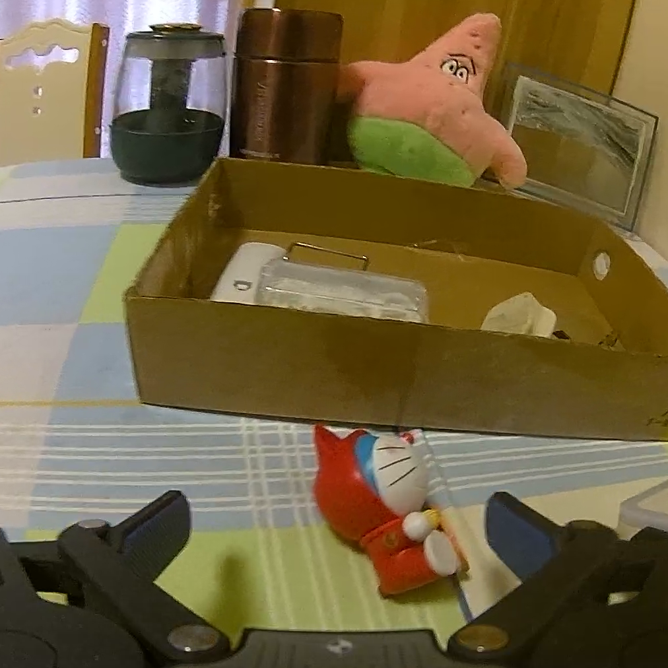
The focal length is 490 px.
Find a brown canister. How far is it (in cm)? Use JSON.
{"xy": [288, 51], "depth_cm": 39.5}
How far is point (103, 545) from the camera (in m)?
0.083
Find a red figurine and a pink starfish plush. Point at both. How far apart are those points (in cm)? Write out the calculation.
Red figurine: at (372, 480), depth ≈ 17.1 cm
Pink starfish plush: at (412, 105), depth ≈ 44.1 cm
Gap in the image plane ≈ 31.8 cm
Depth gap = 44.1 − 17.1 = 27.0 cm
Total distance = √(gap in the image plane² + depth gap²) = √(31.8² + 27.0²) = 41.7 cm
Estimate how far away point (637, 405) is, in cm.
23.9
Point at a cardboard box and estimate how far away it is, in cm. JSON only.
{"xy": [478, 248], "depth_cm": 40.4}
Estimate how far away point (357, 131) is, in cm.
47.9
